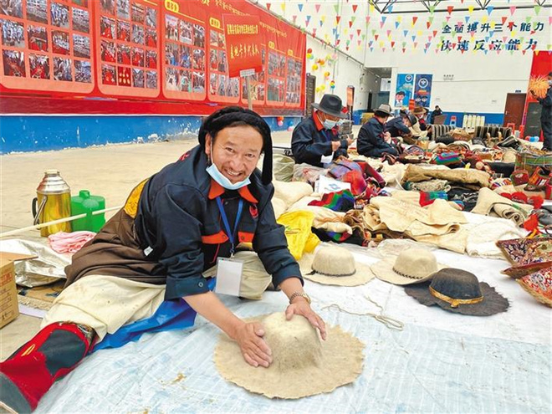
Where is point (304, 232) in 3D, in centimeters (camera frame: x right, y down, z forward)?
(18, 16, 267)

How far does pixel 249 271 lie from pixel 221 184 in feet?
1.63

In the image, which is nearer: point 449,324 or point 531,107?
point 449,324

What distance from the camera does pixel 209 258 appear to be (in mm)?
1801

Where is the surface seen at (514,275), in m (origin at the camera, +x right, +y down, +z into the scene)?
(1.33, 0.38, 2.36)

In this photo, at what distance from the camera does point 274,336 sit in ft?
4.62

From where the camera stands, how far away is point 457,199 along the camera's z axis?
13.5ft

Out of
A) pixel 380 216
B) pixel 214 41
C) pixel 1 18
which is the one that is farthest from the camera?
pixel 214 41

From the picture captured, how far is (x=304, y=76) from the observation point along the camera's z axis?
16.2m

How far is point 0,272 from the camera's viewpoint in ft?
5.85

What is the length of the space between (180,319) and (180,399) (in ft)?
1.43

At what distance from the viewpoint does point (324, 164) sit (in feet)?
14.9

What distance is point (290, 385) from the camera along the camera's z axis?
1.35m

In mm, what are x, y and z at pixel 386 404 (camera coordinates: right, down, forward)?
(352, 627, 1350)

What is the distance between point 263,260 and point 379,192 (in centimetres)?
272

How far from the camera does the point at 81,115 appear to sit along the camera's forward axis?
7230mm

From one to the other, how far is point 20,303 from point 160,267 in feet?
2.90

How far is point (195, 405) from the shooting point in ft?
4.25

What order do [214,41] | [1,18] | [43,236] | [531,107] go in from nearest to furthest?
1. [43,236]
2. [1,18]
3. [214,41]
4. [531,107]

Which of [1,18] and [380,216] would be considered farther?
[1,18]

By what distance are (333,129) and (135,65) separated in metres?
5.07

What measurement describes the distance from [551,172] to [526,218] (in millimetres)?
1462

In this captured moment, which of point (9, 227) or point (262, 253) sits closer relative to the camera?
point (262, 253)
